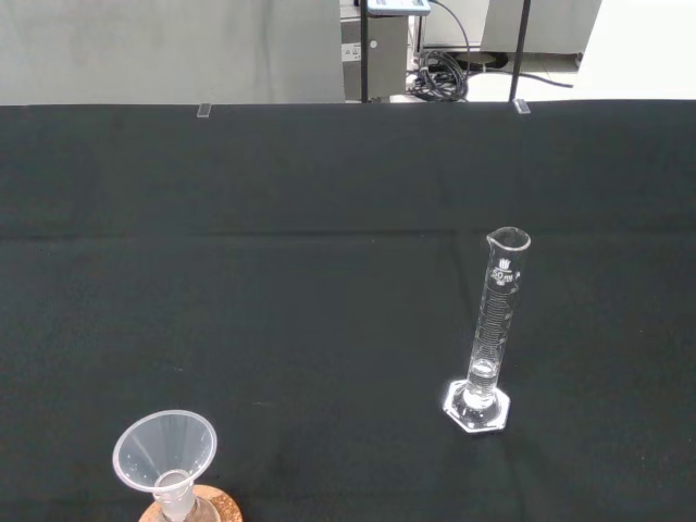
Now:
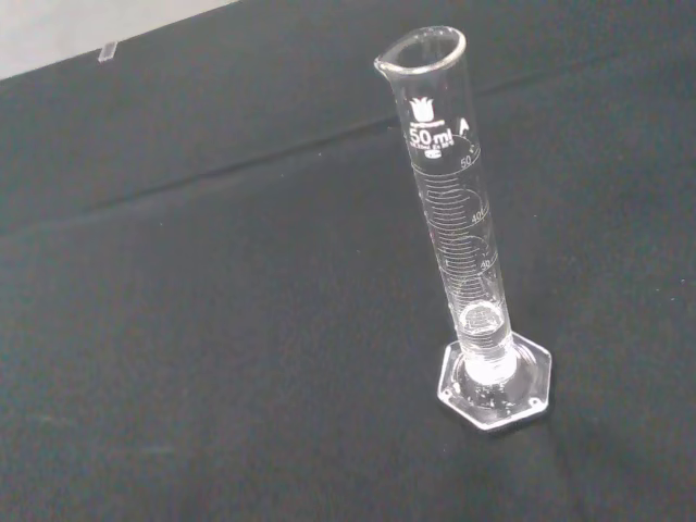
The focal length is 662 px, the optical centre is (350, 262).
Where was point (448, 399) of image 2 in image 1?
[449, 411]
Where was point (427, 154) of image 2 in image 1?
[497, 282]
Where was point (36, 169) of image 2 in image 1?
[152, 190]
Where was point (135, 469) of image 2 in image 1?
[248, 412]
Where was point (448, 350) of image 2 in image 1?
[452, 384]
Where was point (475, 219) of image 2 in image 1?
[506, 317]
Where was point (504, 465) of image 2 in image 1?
[476, 453]
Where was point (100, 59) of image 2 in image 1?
[198, 115]
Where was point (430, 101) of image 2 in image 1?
[509, 261]
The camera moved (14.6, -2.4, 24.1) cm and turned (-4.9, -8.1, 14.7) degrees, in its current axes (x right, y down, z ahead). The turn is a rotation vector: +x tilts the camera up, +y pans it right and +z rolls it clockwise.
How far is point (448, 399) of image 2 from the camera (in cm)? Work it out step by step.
In image 1: (449, 411)
Lens distortion: small
Corrected for the turn = (449, 411) rotated by (4.9, 8.1, -14.7) degrees = (573, 315)
Shift in x = 573 - 448 = 125 px
Pixels from centre = 573 - 350 = 223 px
Depth = (focal length * move right - pixels from centre * move ahead) / shift = (662 * 14.6 - 223 * 24.1) / 125 = (9665.2 - 5374.3) / 125 = 4290.9 / 125 = 34.3 cm
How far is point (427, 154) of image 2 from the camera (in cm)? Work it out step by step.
In image 1: (497, 282)
Lens distortion: small
Corrected for the turn = (497, 282) rotated by (4.9, 8.1, -14.7) degrees = (592, 173)
Shift in x = 592 - 427 = 165 px
Pixels from centre = 592 - 350 = 242 px
Depth = (focal length * move right - pixels from centre * move ahead) / shift = (662 * 14.6 - 242 * 24.1) / 165 = (9665.2 - 5832.2) / 165 = 3833 / 165 = 23.2 cm
